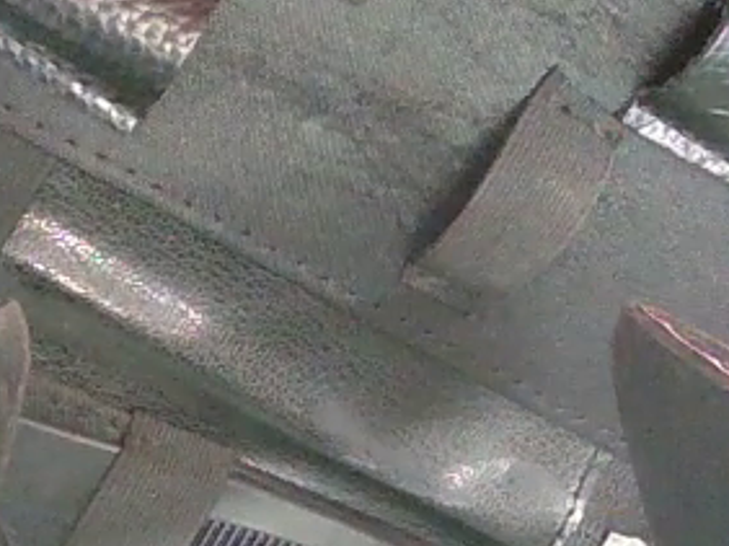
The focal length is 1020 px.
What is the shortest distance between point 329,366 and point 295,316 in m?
0.011

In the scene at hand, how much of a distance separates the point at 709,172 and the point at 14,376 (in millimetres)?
116

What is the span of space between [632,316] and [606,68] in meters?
0.040

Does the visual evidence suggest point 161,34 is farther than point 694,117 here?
No

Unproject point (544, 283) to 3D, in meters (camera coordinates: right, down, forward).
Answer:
(0.030, 0.002, 0.172)

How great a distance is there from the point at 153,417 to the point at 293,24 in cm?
6.7

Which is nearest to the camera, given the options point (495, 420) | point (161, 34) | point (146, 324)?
point (161, 34)

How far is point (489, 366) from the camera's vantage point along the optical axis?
179mm

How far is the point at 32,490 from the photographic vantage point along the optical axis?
16.2 cm

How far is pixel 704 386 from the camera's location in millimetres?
118

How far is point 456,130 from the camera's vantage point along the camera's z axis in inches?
6.29

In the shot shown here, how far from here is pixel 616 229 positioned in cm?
17.1

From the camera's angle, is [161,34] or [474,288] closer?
[161,34]

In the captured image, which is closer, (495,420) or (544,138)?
(544,138)

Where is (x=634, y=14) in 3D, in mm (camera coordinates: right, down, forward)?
(42, -40, 157)

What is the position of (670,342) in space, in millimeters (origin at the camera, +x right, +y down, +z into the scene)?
(39, 9, 131)

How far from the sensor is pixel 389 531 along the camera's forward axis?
182 millimetres

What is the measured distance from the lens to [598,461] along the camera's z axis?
19.5 cm

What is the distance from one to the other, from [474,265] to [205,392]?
4.9cm

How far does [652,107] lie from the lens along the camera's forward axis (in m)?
0.163

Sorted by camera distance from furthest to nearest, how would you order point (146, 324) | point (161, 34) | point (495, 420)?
point (495, 420) > point (146, 324) > point (161, 34)

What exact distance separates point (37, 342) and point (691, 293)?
4.37 inches

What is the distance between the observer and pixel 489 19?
0.507 ft
